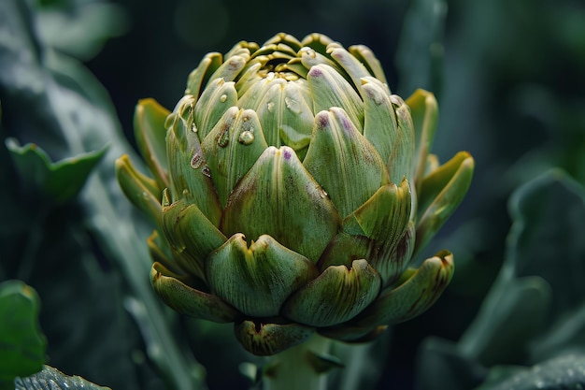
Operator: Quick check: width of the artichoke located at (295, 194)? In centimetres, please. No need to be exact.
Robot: About 10 cm.
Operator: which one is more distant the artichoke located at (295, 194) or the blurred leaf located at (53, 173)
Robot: The blurred leaf.
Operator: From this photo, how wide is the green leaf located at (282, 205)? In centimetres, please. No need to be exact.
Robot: About 3 cm.
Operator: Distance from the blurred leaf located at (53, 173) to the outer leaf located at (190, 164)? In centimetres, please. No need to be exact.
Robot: About 10 cm.
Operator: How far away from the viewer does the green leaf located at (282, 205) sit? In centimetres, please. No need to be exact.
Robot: About 38 cm.
